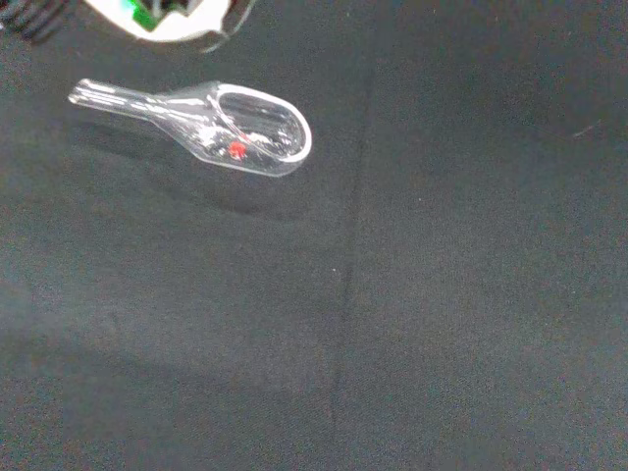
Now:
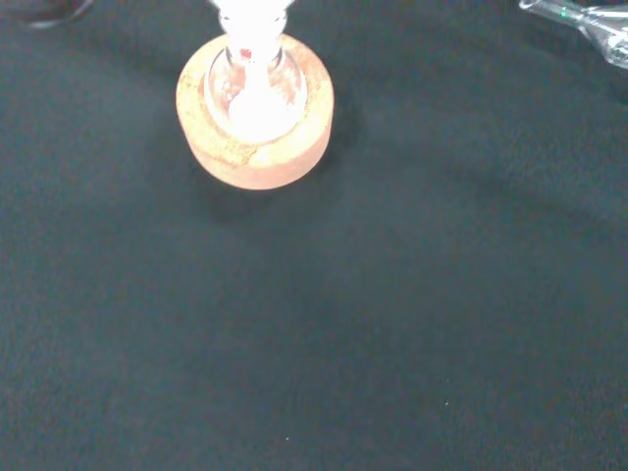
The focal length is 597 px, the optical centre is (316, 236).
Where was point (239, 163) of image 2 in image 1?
out of view
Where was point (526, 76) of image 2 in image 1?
[86, 190]
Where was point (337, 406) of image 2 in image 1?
out of view
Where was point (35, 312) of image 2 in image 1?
out of view
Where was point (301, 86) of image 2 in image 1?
out of view
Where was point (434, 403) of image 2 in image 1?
out of view
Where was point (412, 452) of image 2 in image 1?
out of view
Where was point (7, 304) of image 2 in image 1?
out of view
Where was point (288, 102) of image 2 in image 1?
out of view
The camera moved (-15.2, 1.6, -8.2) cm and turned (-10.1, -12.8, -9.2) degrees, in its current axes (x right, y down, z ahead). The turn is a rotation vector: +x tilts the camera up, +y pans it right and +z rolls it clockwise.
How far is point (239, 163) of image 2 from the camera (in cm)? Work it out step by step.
Match in image 1: out of view, so can't triangulate
Estimated depth ≈ 29.1 cm
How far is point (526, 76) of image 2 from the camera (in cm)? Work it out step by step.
Match in image 1: (86, 190)
Lens distortion: small
With the camera's turn undone = (86, 190) rotated by (10.1, 12.8, 9.2) degrees = (242, 62)
Parallax in x = 242 - 526 = -284 px
Pixels from centre = 242 - 316 = -74 px
Depth = (focal length * move right - pixels from centre * move ahead) / parallax = (597 * (-15.2) - (-74) * (-8.2)) / (-284) = (-9074.4 - 606.8) / (-284) = -9681.2 / (-284) = 34.1 cm
